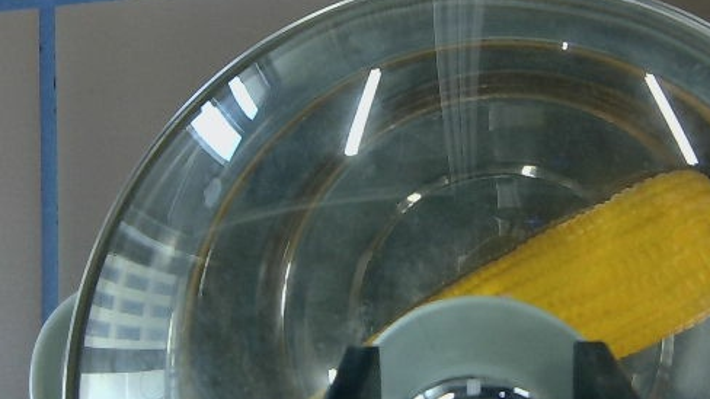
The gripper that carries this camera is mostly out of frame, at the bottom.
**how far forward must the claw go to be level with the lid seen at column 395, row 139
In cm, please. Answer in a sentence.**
In the gripper's forward direction, the gap from the tips to the lid seen at column 395, row 139 measures 12 cm.

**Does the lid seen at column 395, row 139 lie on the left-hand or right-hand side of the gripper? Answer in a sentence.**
The lateral correction needed for the lid seen at column 395, row 139 is to the left.

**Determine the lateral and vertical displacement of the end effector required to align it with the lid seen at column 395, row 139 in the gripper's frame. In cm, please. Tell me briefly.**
It's 2 cm left and 5 cm up.

